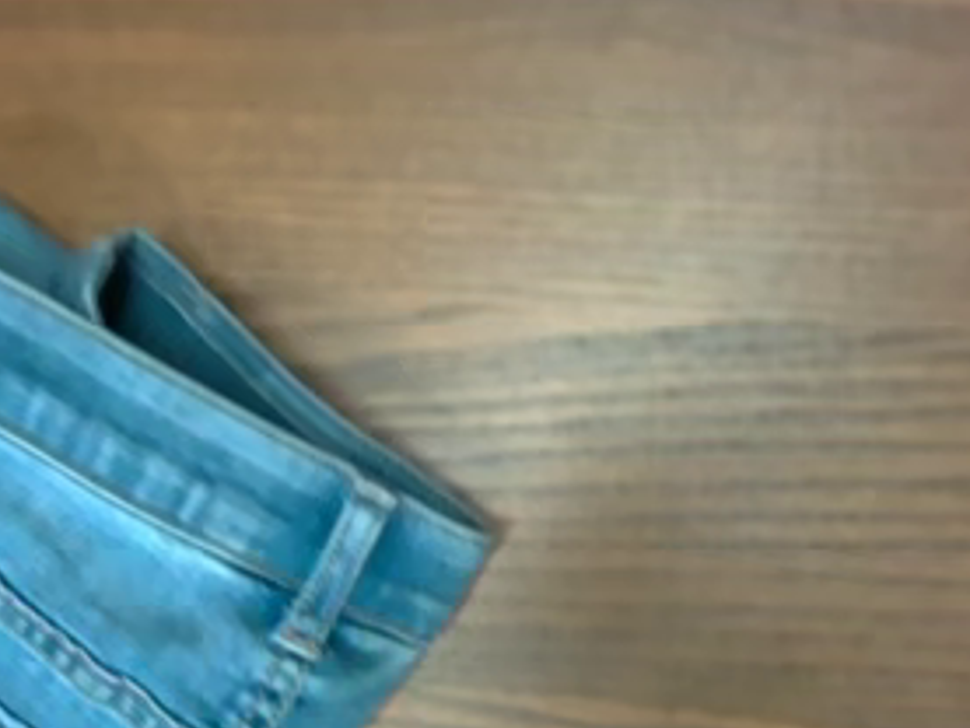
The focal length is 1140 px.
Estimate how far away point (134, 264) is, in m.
0.360
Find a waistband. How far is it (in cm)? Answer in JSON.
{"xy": [183, 421], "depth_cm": 33.8}
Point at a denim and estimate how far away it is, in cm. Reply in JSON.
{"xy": [57, 582], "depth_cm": 35.2}
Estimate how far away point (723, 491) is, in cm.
34.2
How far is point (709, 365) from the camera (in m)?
0.341
